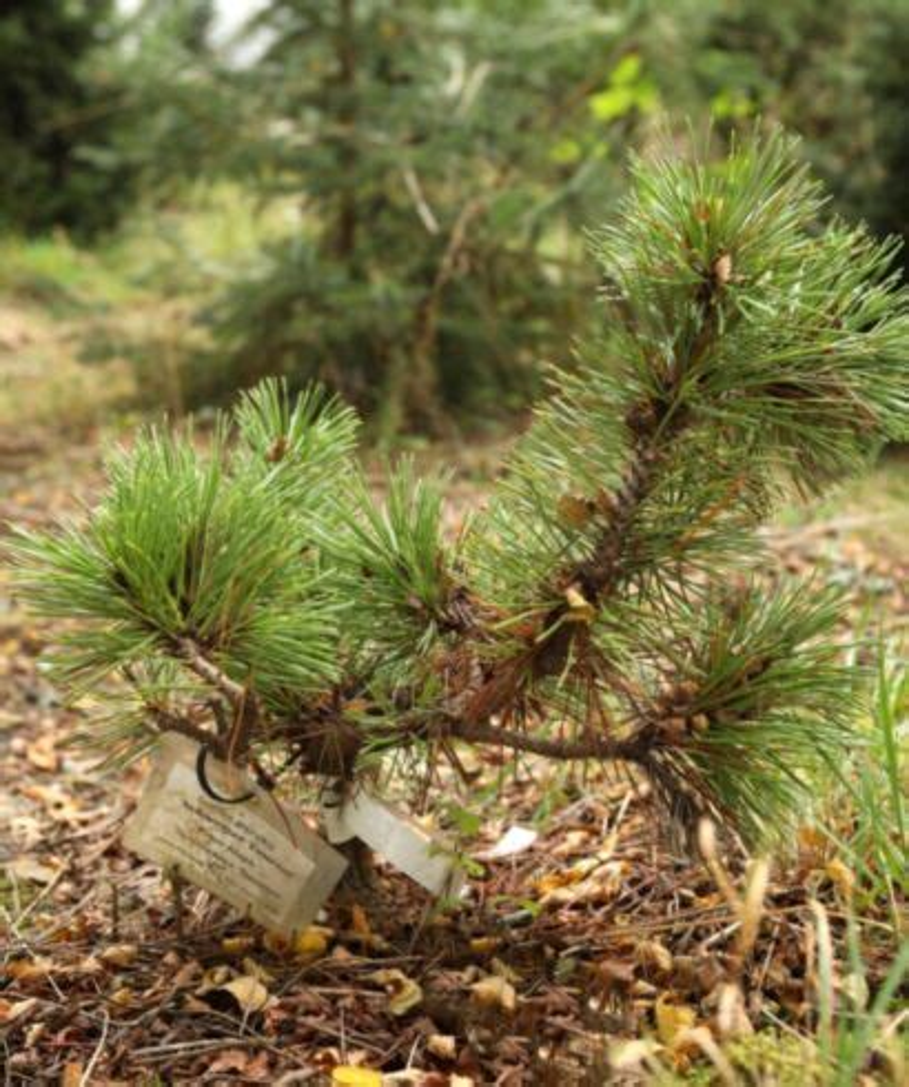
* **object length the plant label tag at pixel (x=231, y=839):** 90 millimeters
